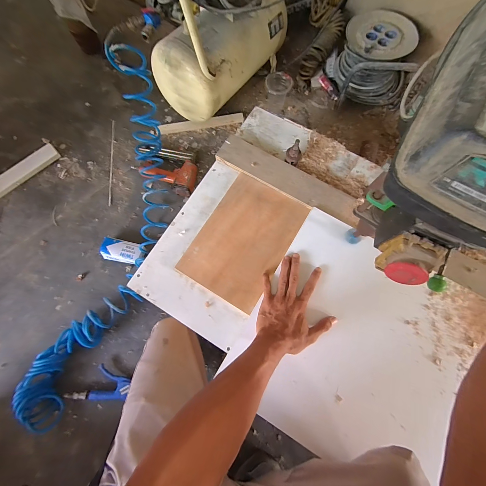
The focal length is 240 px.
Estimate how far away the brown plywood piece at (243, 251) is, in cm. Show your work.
Edge pixels: (276, 190), (211, 292)
Real span ≈ 27.4 cm
Span in the image = √((276 − 211)² + (292 − 190)²) = 121 px
Depth = focal length × real span ÷ span in the image = 240 × 27.4 ÷ 121 = 54.3 cm
